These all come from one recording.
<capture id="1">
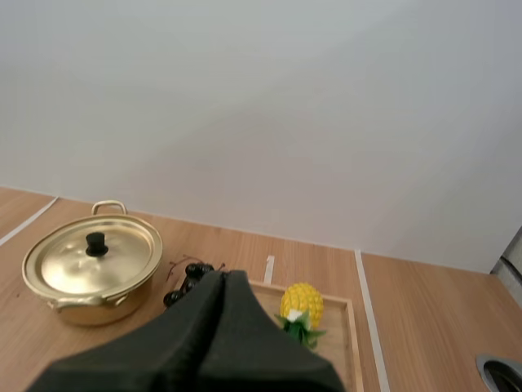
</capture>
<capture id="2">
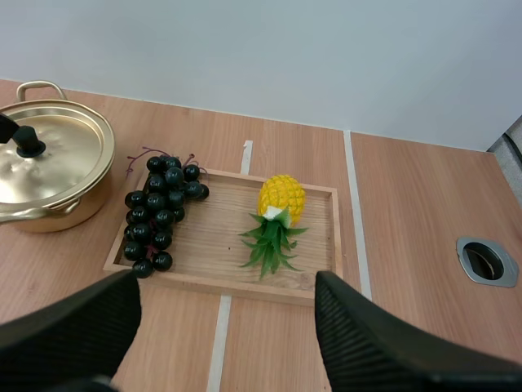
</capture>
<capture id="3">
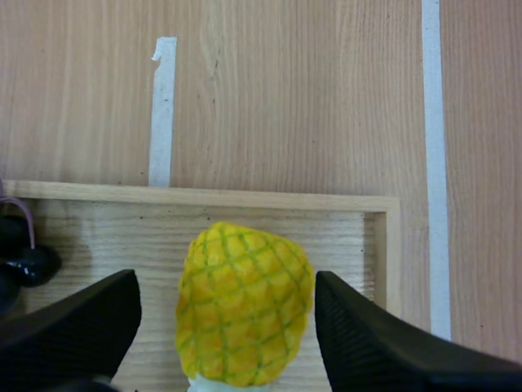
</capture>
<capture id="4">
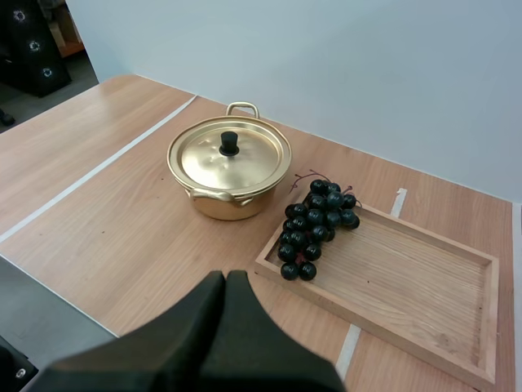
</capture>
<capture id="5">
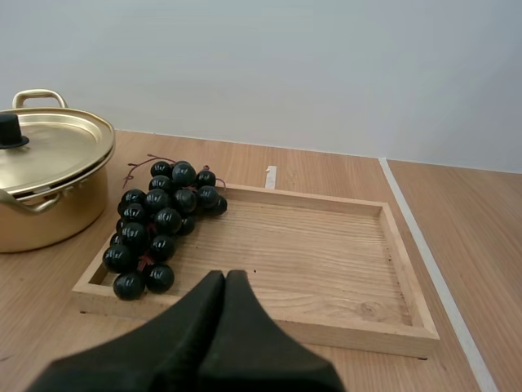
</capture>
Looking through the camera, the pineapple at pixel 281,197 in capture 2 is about 361 millimeters away.
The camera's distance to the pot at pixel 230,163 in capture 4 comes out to 415 millimeters.
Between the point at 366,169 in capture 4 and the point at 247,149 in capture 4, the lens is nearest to the point at 247,149 in capture 4.
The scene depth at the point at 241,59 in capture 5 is 412 millimeters.
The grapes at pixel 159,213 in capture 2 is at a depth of 337 millimeters.
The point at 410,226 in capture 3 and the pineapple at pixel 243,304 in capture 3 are 120 millimeters apart.
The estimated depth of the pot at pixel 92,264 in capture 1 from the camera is 402 millimeters.
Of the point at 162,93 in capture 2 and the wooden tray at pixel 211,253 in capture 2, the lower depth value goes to the wooden tray at pixel 211,253 in capture 2.
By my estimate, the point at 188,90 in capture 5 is 443 millimeters from the camera.
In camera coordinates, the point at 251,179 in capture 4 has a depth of 401 millimeters.
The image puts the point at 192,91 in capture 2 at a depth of 507 millimeters.
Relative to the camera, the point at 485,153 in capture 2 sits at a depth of 556 millimeters.
